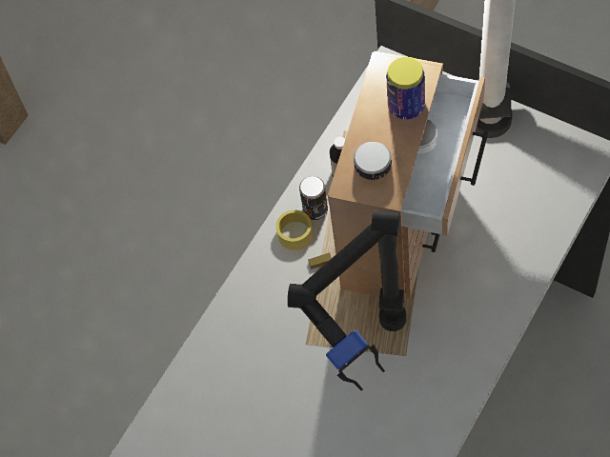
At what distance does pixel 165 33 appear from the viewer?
198.44 inches

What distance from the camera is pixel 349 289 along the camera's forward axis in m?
3.449

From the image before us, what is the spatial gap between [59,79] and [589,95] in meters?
2.221

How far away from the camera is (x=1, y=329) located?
4.506 m

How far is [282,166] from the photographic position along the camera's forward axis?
15.488 ft

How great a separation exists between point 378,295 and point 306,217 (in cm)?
28.1

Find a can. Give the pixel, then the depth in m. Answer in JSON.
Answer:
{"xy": [372, 160], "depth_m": 3.042}

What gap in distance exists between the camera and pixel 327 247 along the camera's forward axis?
3518 mm

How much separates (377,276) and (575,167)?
64.5 centimetres

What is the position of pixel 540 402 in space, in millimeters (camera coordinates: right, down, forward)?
(734, 541, 4228)

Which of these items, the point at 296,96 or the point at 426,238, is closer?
the point at 426,238

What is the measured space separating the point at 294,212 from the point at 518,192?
0.588m

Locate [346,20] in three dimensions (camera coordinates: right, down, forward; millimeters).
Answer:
(153, -766, 5000)

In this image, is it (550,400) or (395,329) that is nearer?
(395,329)

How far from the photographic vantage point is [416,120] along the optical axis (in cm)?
312.5

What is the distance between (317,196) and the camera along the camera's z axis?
345.7 centimetres

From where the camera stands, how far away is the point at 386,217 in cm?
291.2

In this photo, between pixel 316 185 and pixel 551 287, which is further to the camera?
pixel 551 287
